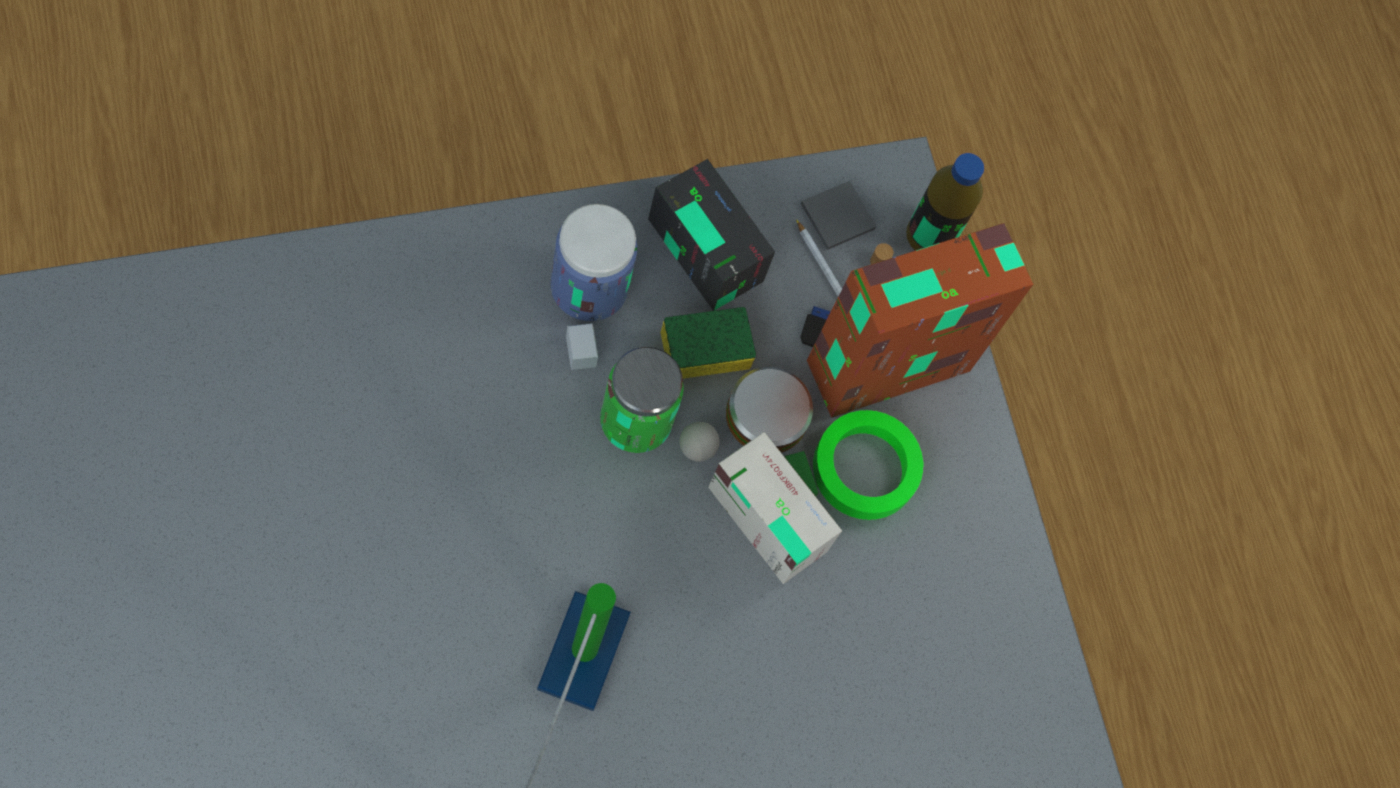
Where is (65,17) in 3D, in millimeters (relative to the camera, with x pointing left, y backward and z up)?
(938, -2733, 556)

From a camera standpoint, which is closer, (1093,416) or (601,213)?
(601,213)

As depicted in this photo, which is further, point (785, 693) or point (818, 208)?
point (818, 208)

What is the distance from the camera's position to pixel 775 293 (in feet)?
6.360

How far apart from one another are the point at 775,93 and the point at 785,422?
1109 mm

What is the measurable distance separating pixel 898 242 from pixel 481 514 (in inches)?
21.14

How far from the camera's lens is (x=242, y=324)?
1.850 m

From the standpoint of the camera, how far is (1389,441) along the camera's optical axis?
2770 mm

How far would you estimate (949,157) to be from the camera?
284.5 centimetres

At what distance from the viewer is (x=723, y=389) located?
1.892 m

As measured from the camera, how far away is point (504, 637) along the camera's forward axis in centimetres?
177.2

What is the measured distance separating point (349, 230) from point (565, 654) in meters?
0.497

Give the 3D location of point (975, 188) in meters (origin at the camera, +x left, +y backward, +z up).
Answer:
(-0.277, -1.862, 0.207)

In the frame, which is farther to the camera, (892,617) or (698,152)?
(698,152)

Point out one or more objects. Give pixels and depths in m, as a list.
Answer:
- pencil (819, 259): 1.951 m

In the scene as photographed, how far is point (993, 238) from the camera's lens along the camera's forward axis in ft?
5.704

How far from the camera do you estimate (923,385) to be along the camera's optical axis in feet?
6.283

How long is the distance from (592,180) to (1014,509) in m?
1.080
